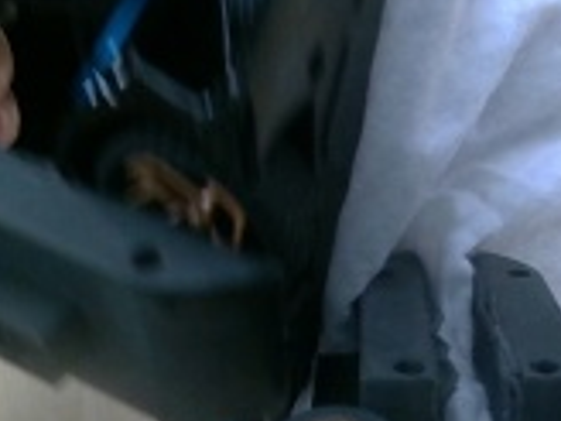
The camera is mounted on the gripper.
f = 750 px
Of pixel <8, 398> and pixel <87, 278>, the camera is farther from pixel <8, 398>.
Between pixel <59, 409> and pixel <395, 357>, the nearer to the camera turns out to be pixel <395, 357>.
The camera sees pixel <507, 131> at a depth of 10.8 centimetres.
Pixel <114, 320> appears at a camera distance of 6.8 centimetres.
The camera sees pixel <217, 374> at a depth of 7.3 centimetres.
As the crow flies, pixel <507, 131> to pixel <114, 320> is 6.6 centimetres.
